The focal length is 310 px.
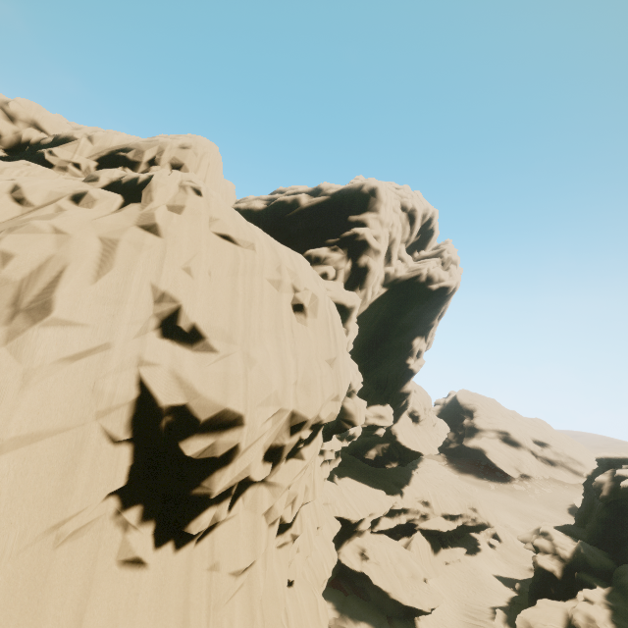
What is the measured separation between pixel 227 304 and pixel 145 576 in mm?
7772

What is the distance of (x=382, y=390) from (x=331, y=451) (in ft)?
53.7

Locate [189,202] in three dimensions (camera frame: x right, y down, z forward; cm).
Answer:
(-493, -442, 1247)

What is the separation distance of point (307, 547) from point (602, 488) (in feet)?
131

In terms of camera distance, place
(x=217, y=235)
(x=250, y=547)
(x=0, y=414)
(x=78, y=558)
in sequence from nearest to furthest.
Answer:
1. (x=0, y=414)
2. (x=78, y=558)
3. (x=250, y=547)
4. (x=217, y=235)

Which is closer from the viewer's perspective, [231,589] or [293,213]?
[231,589]

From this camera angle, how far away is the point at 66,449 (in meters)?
7.23

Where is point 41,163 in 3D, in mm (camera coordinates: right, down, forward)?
(-16192, -8957, 18672)

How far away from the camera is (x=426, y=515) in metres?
44.0

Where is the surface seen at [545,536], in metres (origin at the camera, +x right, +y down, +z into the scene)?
(26.38, 25.37, 35.84)

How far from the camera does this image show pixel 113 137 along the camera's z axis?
21500 millimetres

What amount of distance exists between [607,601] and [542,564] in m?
7.28

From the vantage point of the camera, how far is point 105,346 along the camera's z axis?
8086 mm

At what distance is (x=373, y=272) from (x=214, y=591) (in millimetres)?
26111

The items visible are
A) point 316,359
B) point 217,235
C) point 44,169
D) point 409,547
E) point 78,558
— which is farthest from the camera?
point 409,547

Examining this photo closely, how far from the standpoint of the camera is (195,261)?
34.7 ft

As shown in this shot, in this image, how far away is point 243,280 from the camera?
40.3 ft

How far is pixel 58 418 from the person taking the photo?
7.01m

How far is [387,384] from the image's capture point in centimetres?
4334

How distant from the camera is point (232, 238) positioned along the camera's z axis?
12.8 meters

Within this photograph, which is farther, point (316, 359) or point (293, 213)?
point (293, 213)

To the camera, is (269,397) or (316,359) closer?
(269,397)

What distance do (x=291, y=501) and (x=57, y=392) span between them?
30.6ft
